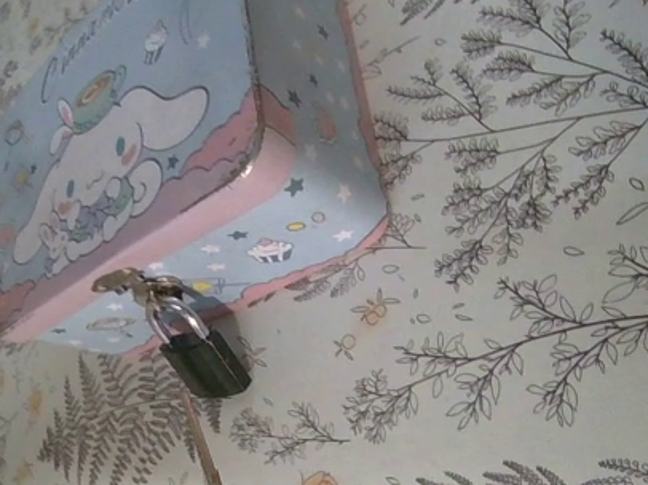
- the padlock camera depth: 24 cm.
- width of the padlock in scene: 2 cm.
